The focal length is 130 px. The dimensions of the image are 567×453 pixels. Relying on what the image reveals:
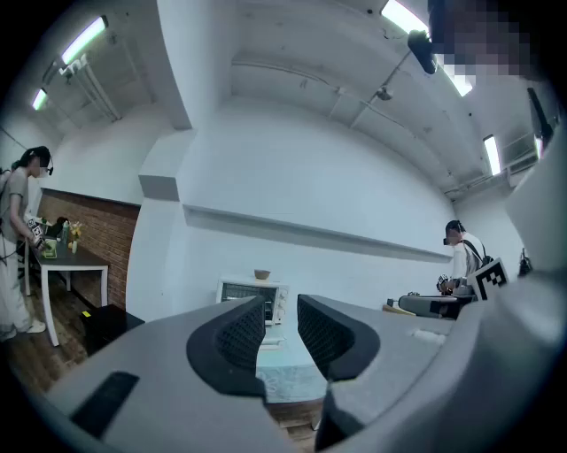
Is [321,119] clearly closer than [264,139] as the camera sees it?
No

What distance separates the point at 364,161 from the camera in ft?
4.86

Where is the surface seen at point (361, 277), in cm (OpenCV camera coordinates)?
(84.3, 54.1, 128.5)

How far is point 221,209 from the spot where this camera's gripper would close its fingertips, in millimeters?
1049

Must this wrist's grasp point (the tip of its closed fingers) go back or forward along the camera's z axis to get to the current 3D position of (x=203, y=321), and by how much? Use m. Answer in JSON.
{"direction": "back", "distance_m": 0.050}

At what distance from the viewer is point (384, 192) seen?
1437mm

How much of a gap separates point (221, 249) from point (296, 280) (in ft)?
2.34

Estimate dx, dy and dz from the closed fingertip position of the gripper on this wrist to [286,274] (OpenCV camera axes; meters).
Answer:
(0.022, 0.364, 1.034)

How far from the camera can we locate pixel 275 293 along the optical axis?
0.77m

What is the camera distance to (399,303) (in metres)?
1.10

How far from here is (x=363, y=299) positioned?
123.4 cm

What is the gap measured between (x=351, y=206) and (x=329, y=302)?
137.0 cm

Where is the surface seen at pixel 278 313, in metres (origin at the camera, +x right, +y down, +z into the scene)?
(-0.027, 0.524, 0.732)

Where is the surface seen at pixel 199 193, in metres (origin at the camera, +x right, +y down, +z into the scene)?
(-0.696, -0.288, 0.997)

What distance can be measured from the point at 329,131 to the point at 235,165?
129.1cm

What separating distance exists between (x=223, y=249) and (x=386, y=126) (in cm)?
268.7

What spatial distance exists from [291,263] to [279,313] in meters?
0.50

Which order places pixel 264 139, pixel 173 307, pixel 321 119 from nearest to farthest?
pixel 173 307 < pixel 264 139 < pixel 321 119

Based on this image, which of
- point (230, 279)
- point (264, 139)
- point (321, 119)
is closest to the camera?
point (230, 279)

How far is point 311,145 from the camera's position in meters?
1.34

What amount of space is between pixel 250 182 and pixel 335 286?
49.43 inches

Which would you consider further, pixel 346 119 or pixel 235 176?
pixel 346 119

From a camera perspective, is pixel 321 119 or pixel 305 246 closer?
pixel 305 246

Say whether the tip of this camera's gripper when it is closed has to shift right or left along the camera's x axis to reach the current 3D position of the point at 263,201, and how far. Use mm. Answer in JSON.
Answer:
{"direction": "left", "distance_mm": 170}

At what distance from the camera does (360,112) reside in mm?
1325

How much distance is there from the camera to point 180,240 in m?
0.98

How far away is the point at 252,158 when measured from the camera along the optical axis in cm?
115.7
